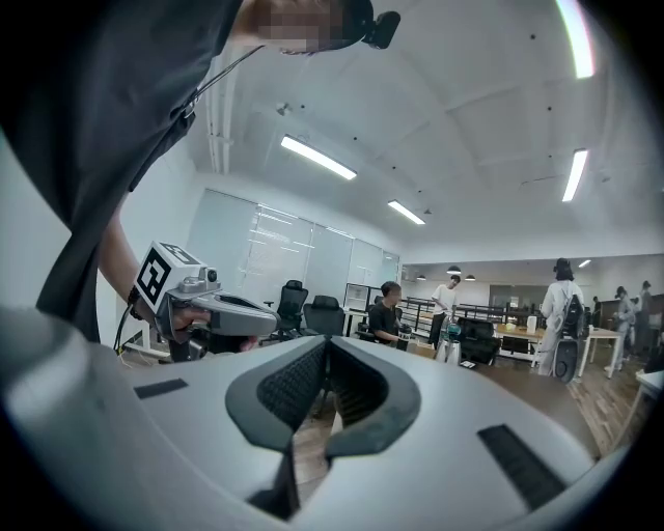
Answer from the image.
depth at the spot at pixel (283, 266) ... 9.6 feet
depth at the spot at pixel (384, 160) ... 9.0 feet
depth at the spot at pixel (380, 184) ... 11.3 feet
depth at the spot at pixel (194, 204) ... 6.9 feet
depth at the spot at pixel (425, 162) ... 8.3 feet
